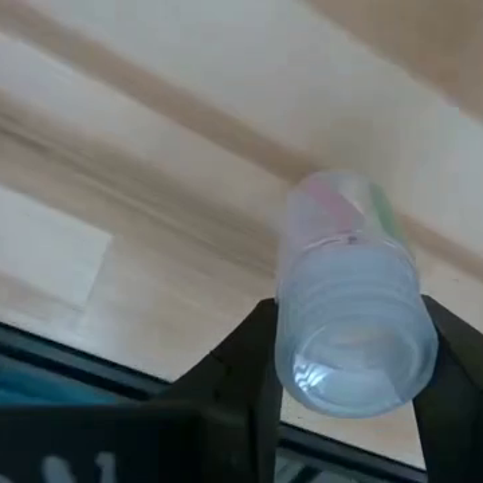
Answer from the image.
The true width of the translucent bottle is 3 centimeters.
